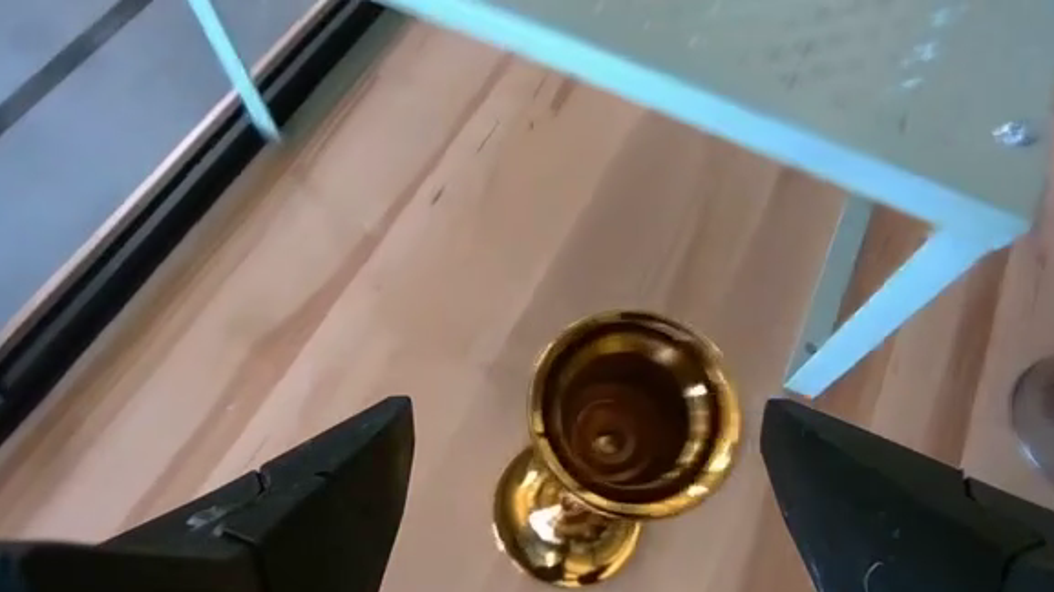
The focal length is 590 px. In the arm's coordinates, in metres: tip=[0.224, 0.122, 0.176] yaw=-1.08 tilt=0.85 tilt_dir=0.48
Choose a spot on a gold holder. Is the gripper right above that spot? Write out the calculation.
Gold holder: pixel (625, 463)
Going straight down, the gripper lands at: (591, 436)
Gap right in the picture ≈ 0.004 m
Gap up in the picture ≈ -0.008 m
Picture right, in the arm's axes = (cos(yaw), sin(yaw)) = (cos(-1.08), sin(-1.08)) = (0.471, -0.882)
Picture up, in the arm's axes = (-sin(yaw), cos(yaw)) = (0.882, 0.471)
Move = gap right · picture right + gap up · picture up = 0.004 · (0.471, -0.882) + (-0.008) · (0.882, 0.471) = (-0.005, -0.007) m
Target = tip + move = (0.224, 0.122) + (-0.005, -0.007) = (0.219, 0.115) m
Distance to move = √((-0.005)² + (-0.007)²) = 0.009 m
Lined up (within 0.02 m)? 0.009 < 0.02, so yes
